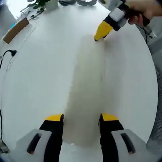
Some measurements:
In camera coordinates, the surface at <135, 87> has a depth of 5 inches.
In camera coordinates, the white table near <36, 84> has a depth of 6 inches.
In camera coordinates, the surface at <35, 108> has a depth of 5 inches.
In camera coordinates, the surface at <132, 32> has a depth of 7 inches.
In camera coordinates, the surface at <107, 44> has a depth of 7 inches.
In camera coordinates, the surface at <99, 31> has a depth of 5 inches.
